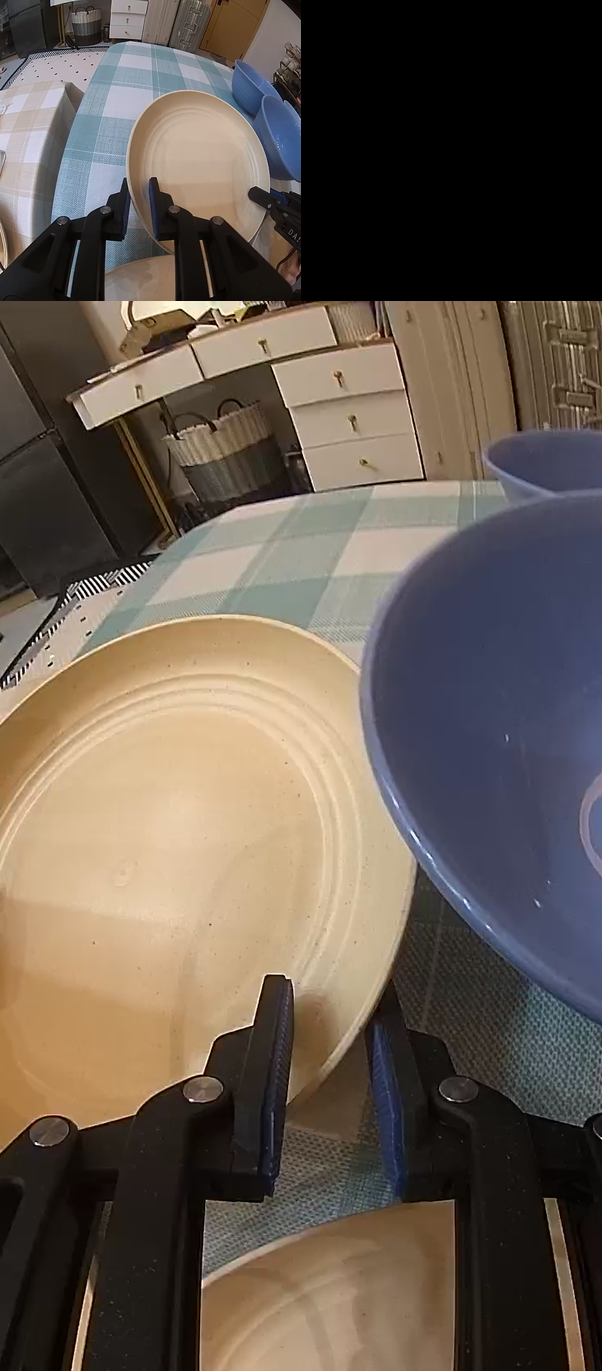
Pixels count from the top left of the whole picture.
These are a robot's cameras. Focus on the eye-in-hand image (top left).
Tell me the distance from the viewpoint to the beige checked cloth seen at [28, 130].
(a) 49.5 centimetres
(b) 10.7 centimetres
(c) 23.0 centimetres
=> (c) 23.0 centimetres
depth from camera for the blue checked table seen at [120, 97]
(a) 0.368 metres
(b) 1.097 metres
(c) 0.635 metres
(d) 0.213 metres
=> (d) 0.213 metres
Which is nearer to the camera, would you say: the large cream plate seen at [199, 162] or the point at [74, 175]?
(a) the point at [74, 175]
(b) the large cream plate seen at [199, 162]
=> (a) the point at [74, 175]
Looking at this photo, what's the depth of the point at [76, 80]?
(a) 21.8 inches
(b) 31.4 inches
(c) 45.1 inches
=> (b) 31.4 inches
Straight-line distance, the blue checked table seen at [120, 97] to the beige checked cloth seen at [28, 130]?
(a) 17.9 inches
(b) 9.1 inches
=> (b) 9.1 inches
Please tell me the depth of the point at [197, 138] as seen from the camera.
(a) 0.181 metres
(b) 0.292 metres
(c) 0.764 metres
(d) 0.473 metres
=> (a) 0.181 metres
